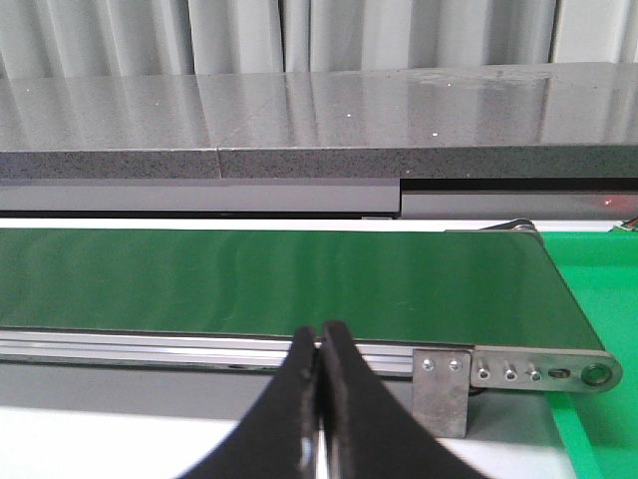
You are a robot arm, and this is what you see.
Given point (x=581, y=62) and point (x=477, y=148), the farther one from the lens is point (x=581, y=62).
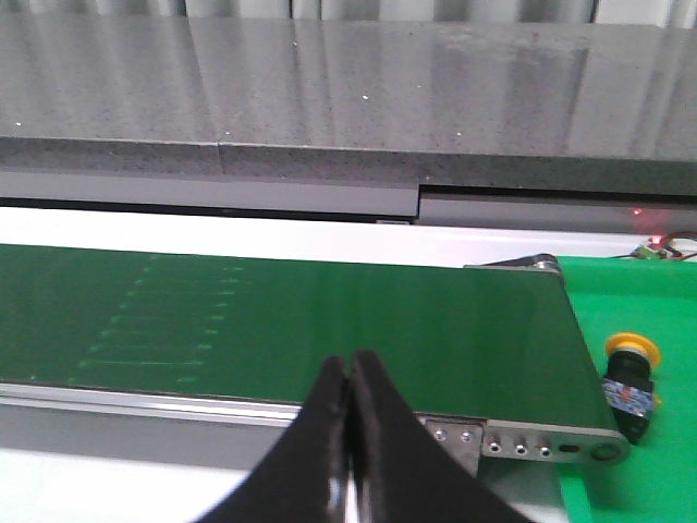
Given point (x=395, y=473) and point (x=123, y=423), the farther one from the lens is point (x=123, y=423).
